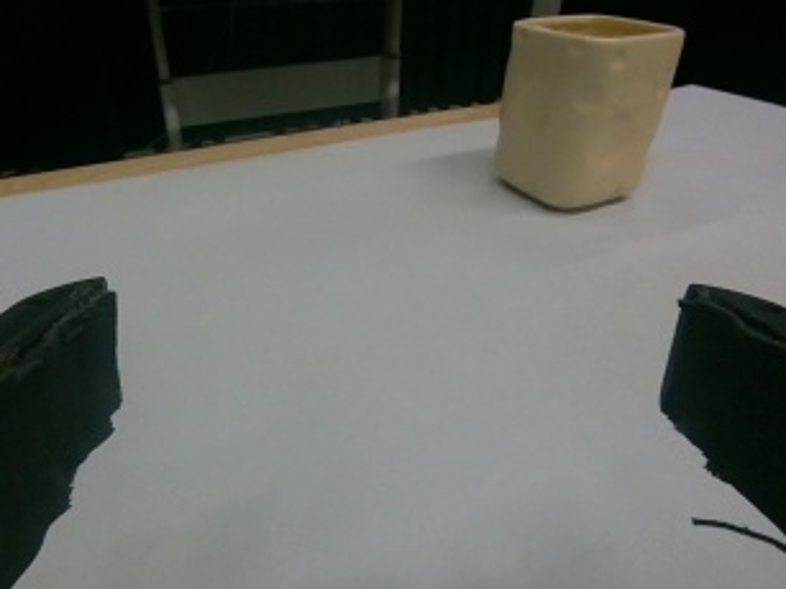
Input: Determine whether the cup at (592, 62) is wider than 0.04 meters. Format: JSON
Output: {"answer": true}
